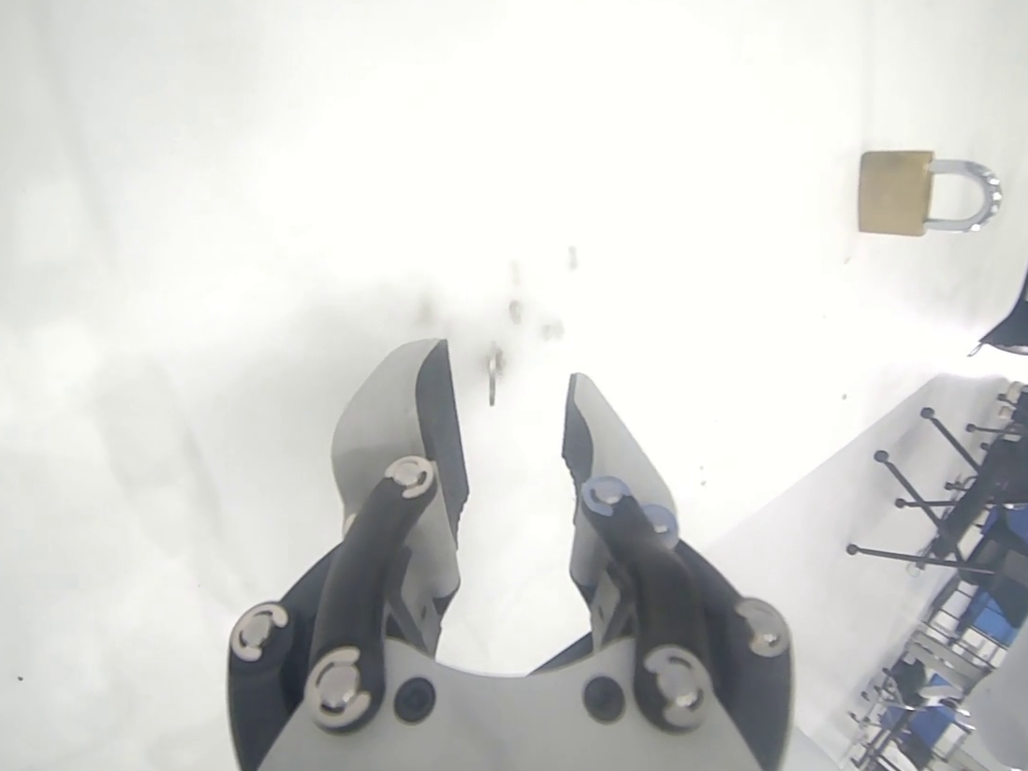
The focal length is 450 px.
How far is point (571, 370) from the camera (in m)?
0.181
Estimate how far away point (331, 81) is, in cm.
10.9
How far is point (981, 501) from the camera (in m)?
2.034
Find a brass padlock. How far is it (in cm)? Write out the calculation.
Position in the image: (897, 179)
Opposite edges: (930, 152), (930, 229)
Span in pixels = 229 - 152 = 77 px
Real span ≈ 3.9 cm
Depth = focal length · real span / span in pixels = 450 · 3.9 / 77 = 22.8 cm
